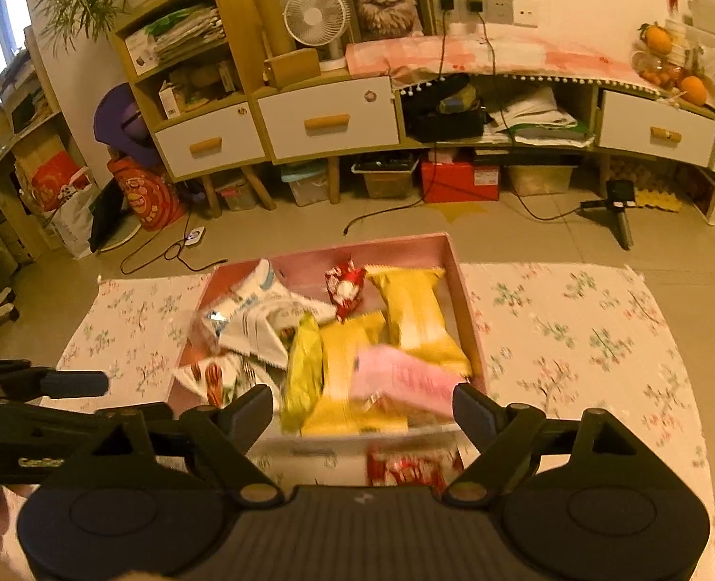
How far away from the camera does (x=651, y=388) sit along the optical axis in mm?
222

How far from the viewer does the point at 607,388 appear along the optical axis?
237mm

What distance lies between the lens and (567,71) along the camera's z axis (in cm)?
64.9

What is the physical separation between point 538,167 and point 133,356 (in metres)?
1.051

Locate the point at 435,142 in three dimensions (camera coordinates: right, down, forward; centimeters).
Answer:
(20.6, -39.8, 87.5)

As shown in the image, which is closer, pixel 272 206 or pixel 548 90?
pixel 548 90

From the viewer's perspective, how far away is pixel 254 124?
905mm

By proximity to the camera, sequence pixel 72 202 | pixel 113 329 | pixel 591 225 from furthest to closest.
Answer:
pixel 72 202, pixel 591 225, pixel 113 329

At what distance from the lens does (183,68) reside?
2.897ft

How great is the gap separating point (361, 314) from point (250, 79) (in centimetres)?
85.2

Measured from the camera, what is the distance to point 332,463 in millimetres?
243

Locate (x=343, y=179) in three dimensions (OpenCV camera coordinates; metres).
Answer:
(-0.044, -0.358, 1.104)

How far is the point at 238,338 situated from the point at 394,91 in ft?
2.514

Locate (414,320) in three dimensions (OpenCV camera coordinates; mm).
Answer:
(45, 23, 273)

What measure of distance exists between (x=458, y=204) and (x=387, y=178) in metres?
0.225

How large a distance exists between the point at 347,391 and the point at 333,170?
901 millimetres

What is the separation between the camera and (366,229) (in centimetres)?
98.9

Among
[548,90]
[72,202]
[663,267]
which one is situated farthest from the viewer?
[72,202]

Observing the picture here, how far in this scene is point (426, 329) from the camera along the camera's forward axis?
0.268 metres

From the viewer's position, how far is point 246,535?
43 millimetres

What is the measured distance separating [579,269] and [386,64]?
27.72 inches

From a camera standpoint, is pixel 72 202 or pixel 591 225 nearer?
pixel 591 225

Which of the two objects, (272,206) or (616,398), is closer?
(616,398)
